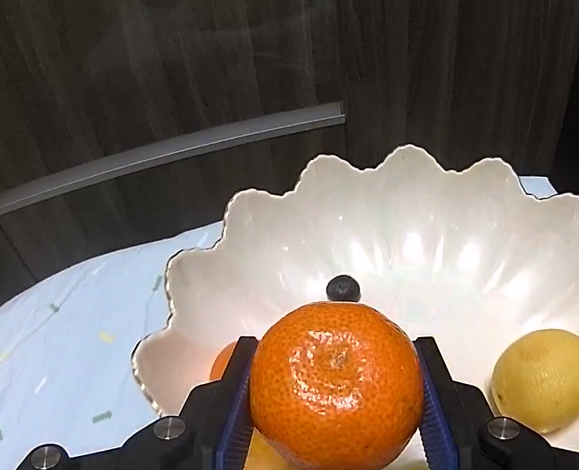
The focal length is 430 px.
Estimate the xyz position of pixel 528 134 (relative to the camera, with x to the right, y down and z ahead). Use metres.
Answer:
(0.439, -0.190, 0.696)

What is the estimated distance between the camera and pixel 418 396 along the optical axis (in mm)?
89

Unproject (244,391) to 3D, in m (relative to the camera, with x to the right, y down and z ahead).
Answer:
(-0.011, 0.035, 0.092)

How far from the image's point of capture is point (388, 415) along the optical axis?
0.084 meters

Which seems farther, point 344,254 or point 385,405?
point 344,254

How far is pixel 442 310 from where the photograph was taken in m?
0.266

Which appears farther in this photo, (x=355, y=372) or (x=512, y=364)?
(x=512, y=364)

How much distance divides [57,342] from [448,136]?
24.97 inches

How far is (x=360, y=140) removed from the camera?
0.648m

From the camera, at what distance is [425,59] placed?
1.869 feet

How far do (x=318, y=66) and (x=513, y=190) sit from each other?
1.223 feet

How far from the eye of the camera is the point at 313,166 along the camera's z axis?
0.951ft

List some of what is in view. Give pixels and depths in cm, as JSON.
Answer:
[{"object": "blueberry", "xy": [344, 288], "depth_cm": 27.4}, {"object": "lemon", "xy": [545, 379], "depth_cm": 16.9}, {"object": "light blue cloth", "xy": [61, 323], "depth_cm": 30.1}, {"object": "white scalloped bowl", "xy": [411, 211], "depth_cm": 28.8}]

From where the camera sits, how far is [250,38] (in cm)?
50.8

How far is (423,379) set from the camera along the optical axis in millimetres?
93

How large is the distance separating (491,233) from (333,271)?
11.1 centimetres

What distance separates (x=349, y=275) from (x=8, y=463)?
0.895ft

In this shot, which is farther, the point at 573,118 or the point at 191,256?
the point at 573,118
